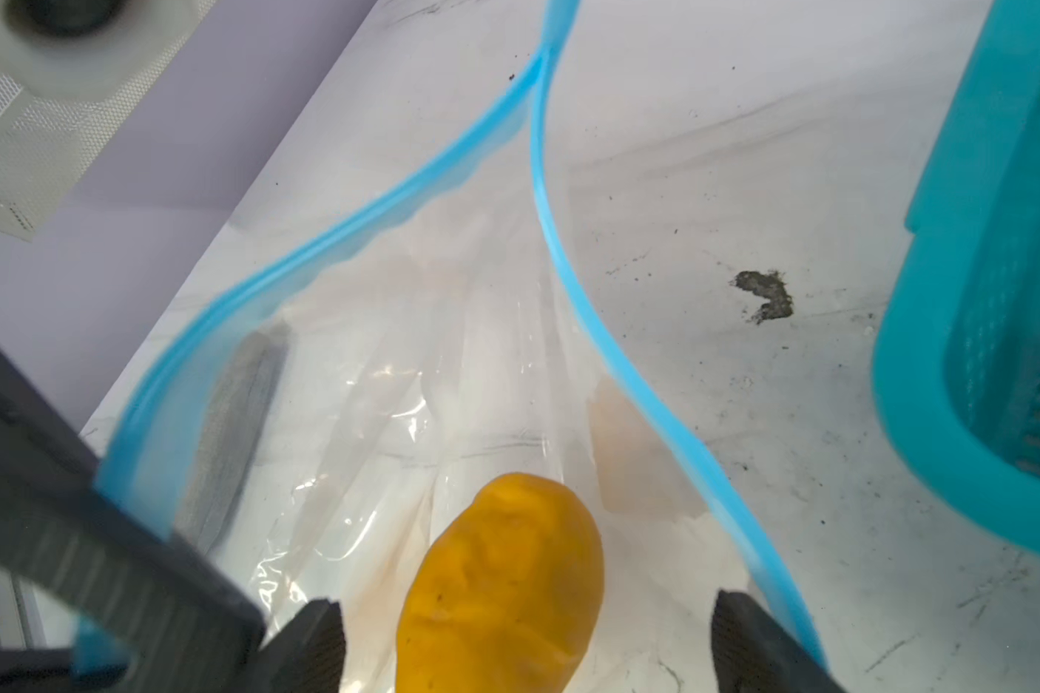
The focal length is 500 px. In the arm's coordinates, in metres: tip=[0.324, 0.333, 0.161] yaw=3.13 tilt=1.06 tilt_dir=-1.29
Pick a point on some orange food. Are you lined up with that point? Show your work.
Orange food: at (497, 622)
Going straight down, the gripper lands at: (672, 630)
Gap right in the picture ~ -0.031 m
Gap up in the picture ~ 0.002 m
Picture right, in the arm's axes = (cos(yaw), sin(yaw)) = (cos(3.13), sin(3.13)) = (-1.000, 0.012)
Picture up, in the arm's axes = (-sin(yaw), cos(yaw)) = (-0.012, -1.000)
Move = gap right * picture right + gap up * picture up = -0.031 * (-1.000, 0.012) + 0.002 * (-0.012, -1.000) = (0.031, -0.002) m
New position = tip + move = (0.324, 0.333) + (0.031, -0.002) = (0.355, 0.331) m
Distance to move = sqrt(0.031**2 + (-0.002)**2) = 0.031 m
Lined up (within 0.02 m)? 0.031 >= 0.02, so no
